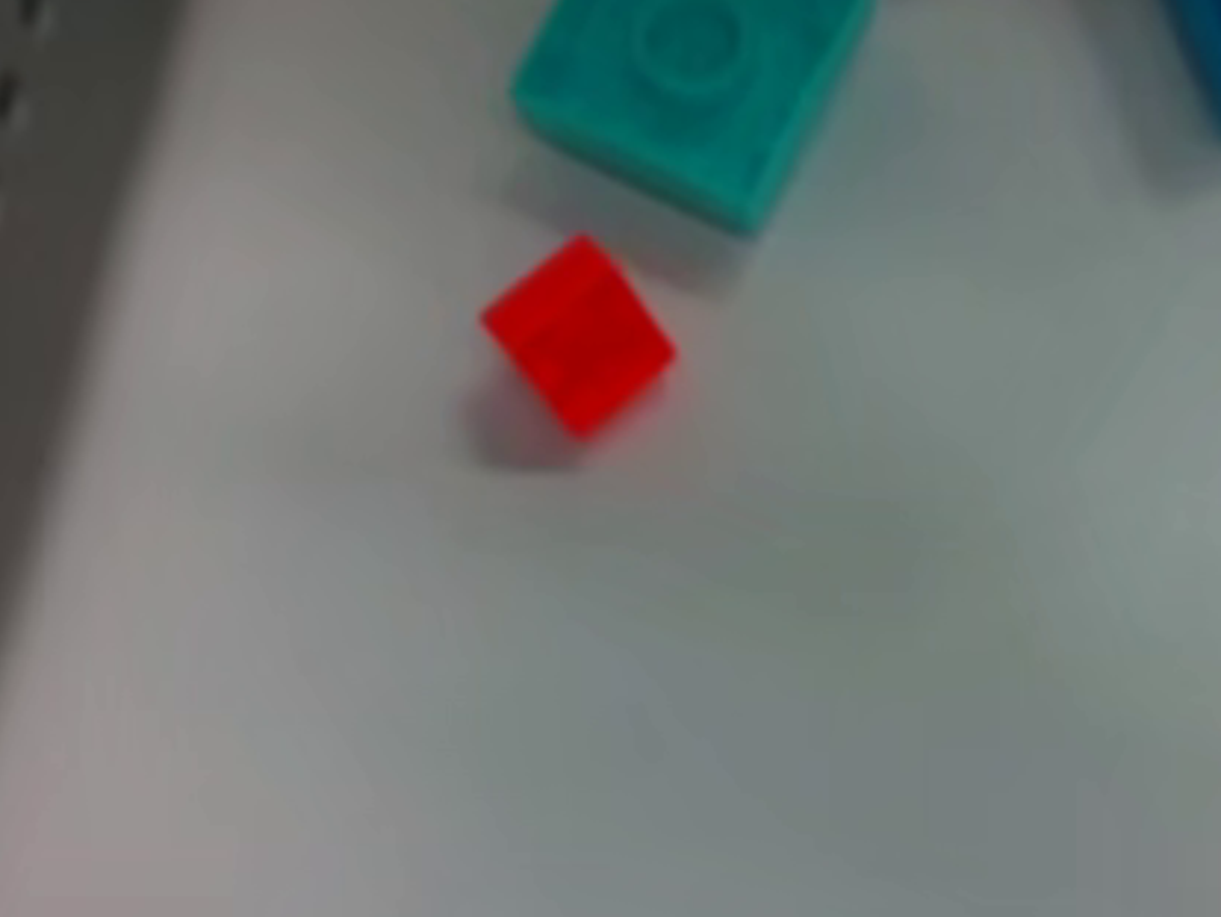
### Reading the photo row by row from the top, which of the small red cube at pixel (573, 325) or the blue block at pixel (703, 30) would you reach first?
A. the small red cube
B. the blue block
B

### Using top-left origin pixel coordinates, which of the small red cube at pixel (573, 325) or the blue block at pixel (703, 30) has the minimum vertical coordinate?
A. the small red cube
B. the blue block
B

